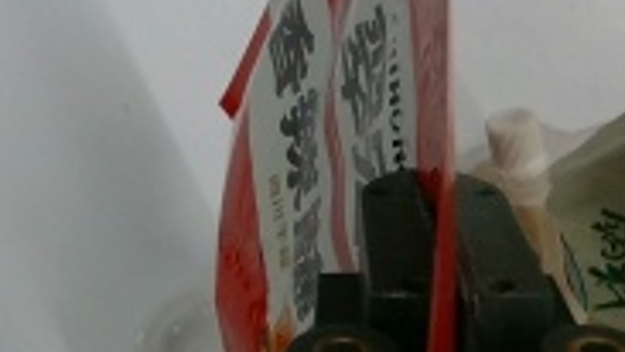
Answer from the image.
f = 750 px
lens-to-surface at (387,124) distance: 4.7 inches
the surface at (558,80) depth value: 16.5 inches
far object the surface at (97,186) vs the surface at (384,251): The surface at (97,186)
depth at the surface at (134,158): 14.3 inches
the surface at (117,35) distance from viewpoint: 14.7 inches
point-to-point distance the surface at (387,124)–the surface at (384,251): 1.4 inches
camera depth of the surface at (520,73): 16.3 inches
